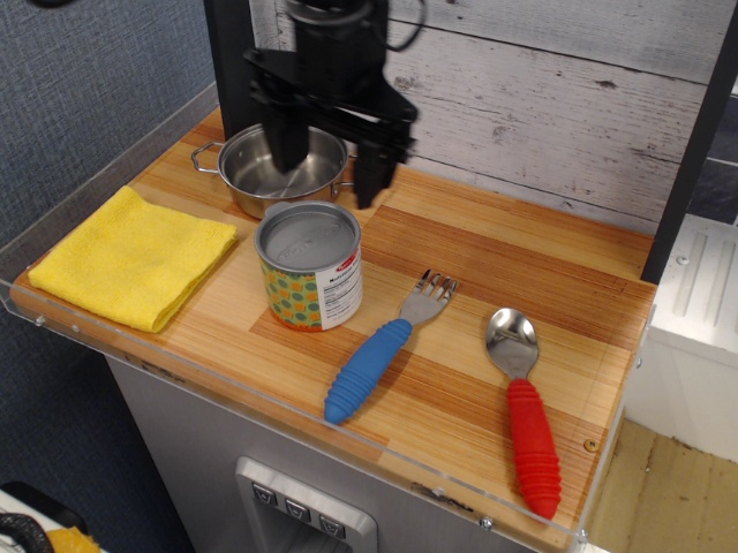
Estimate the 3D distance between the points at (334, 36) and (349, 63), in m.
0.020
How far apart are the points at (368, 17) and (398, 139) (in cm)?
6.0
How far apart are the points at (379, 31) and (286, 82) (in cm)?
5.4
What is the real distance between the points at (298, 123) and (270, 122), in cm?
2.1
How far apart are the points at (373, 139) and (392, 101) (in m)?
0.021
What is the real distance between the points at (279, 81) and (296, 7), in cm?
6.2
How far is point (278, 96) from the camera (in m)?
0.378
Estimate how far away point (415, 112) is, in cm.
34.5
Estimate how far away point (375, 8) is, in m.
0.339
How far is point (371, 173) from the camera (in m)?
0.366
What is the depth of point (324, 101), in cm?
35.2
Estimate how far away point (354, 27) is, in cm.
31.9
